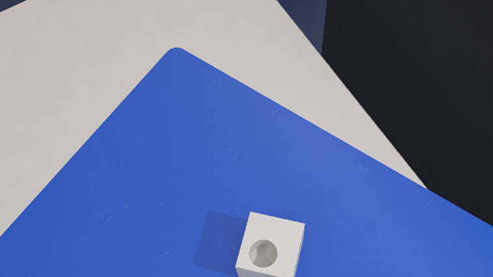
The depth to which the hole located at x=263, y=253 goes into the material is 27 millimetres.
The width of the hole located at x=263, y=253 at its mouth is 34 millimetres.
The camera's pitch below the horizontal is 63 degrees.
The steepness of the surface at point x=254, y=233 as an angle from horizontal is 0 degrees.
